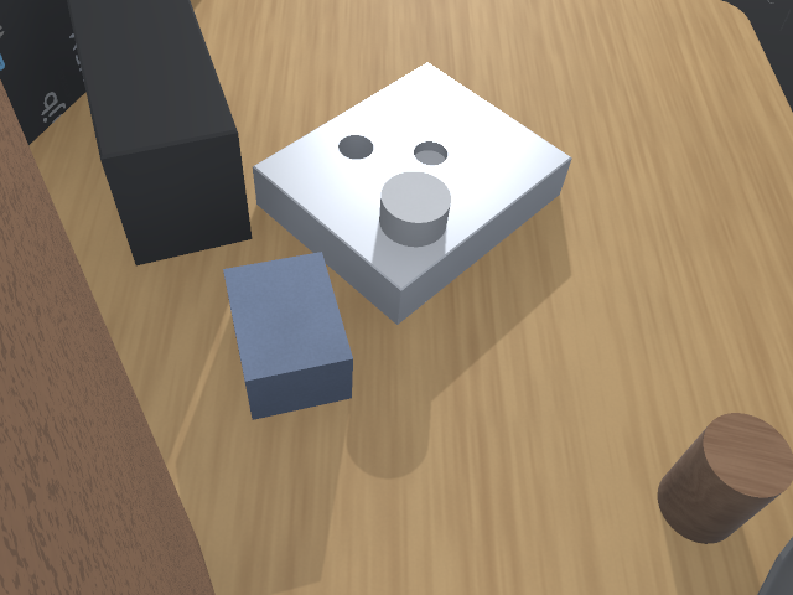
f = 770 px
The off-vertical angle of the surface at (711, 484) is 0°.
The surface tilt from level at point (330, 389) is 90°.
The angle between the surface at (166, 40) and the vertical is 90°.
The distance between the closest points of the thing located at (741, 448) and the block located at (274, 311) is 9 centimeters.
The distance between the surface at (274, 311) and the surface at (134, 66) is 9 centimeters.
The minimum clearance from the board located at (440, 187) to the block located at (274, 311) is 1 centimeter.
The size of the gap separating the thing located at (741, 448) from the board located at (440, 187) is 9 centimeters.
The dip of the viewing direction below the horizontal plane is 54°.
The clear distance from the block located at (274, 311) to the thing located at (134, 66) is 3 centimeters.
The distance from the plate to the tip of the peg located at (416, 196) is 1 centimeter.
